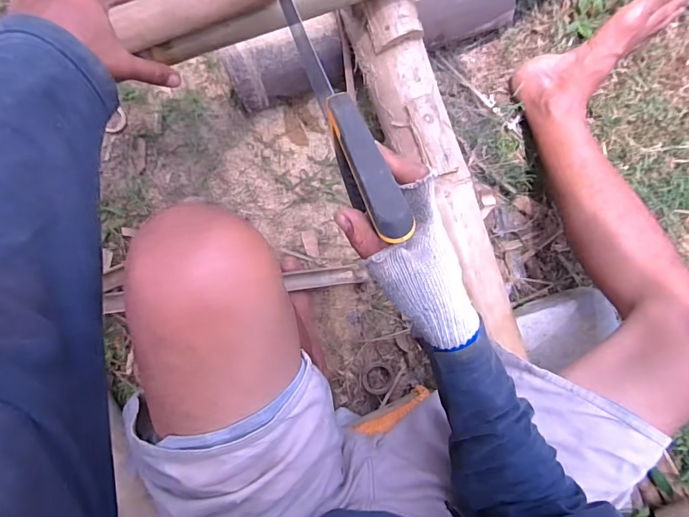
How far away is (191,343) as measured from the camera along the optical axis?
283mm

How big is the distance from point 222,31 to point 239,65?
0.453 ft

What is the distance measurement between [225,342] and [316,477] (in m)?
0.20

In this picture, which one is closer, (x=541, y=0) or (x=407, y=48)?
(x=407, y=48)

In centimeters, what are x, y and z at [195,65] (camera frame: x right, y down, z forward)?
(-23.0, -30.1, 69.1)

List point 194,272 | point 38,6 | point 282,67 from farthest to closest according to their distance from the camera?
1. point 282,67
2. point 38,6
3. point 194,272

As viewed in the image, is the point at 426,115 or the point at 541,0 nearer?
the point at 426,115

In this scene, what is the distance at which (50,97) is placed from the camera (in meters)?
0.37

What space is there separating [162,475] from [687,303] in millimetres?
560

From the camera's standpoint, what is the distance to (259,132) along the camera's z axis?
2.287 ft

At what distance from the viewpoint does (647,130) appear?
0.66m

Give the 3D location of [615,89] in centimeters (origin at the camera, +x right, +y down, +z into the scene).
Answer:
(43.4, -27.0, 66.6)

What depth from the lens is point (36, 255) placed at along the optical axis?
331 mm

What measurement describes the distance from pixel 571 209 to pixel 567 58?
23.8 centimetres

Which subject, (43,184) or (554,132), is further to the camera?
(554,132)

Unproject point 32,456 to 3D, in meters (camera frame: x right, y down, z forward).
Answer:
(-0.171, 0.109, 0.241)

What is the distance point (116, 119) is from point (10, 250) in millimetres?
485

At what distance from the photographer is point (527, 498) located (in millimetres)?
357

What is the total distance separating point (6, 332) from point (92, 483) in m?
0.12

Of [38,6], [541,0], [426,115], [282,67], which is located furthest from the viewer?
[541,0]

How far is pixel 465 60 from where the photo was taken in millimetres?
725

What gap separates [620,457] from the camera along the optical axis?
1.437 ft

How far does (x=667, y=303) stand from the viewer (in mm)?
468
